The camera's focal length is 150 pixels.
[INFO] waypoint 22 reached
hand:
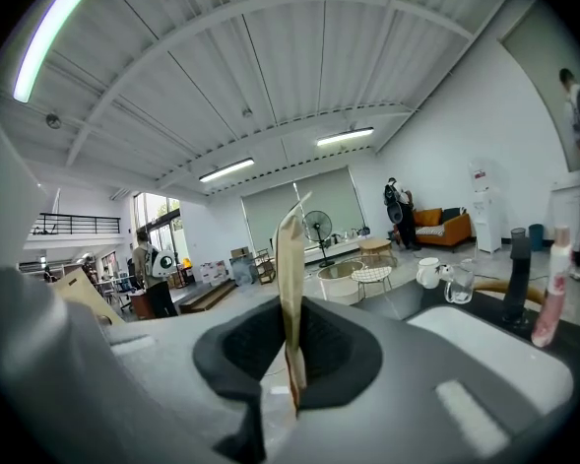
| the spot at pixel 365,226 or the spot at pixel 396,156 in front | The spot at pixel 396,156. |
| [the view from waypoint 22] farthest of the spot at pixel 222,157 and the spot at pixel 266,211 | The spot at pixel 266,211. |
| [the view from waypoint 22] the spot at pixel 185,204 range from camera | 466 cm. |
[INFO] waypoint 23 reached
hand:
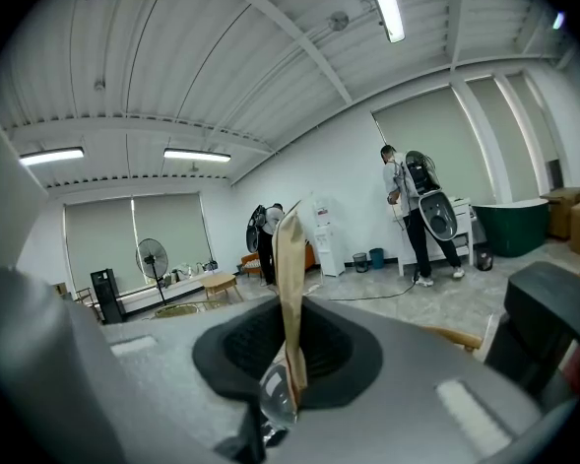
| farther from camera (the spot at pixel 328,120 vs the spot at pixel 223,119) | The spot at pixel 328,120. |
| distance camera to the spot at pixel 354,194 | 245 cm. |
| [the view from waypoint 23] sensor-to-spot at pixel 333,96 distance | 193 cm. |
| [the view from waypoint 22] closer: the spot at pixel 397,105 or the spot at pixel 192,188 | The spot at pixel 397,105. |
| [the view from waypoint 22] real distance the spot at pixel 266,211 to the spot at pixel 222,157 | 233 cm. |
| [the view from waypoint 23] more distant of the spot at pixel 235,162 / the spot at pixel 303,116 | The spot at pixel 235,162. |
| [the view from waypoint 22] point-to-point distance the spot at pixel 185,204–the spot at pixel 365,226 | 613 cm. |
